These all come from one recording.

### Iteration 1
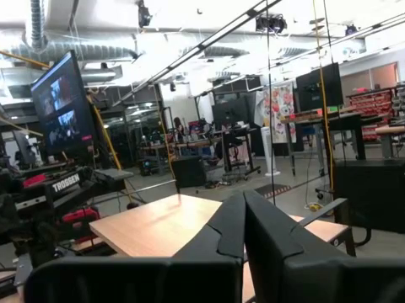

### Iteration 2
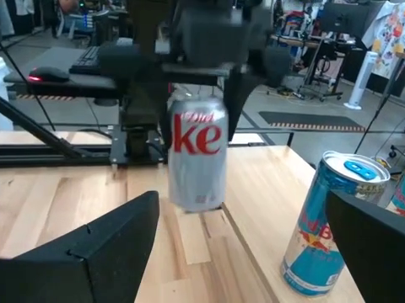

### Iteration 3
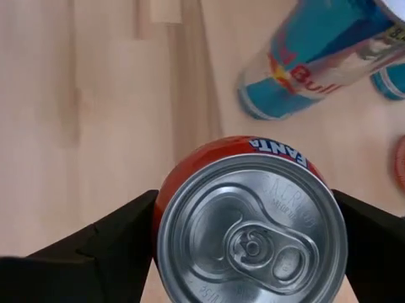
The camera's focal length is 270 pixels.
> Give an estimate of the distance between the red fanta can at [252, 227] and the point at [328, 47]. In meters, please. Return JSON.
{"result_m": 0.09}
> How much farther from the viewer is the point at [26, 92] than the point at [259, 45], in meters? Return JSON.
{"result_m": 0.10}
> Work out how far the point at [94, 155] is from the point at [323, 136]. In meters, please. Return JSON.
{"result_m": 0.25}
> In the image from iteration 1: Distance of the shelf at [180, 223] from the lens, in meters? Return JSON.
{"result_m": 0.44}
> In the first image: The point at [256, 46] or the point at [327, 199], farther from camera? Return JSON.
{"result": "point at [256, 46]"}
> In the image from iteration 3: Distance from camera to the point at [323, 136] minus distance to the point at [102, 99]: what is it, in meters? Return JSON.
{"result_m": -0.11}
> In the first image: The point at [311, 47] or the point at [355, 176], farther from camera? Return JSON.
{"result": "point at [311, 47]"}
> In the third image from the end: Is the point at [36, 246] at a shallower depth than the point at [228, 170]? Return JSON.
{"result": true}
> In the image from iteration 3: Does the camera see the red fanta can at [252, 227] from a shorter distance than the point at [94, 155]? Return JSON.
{"result": true}
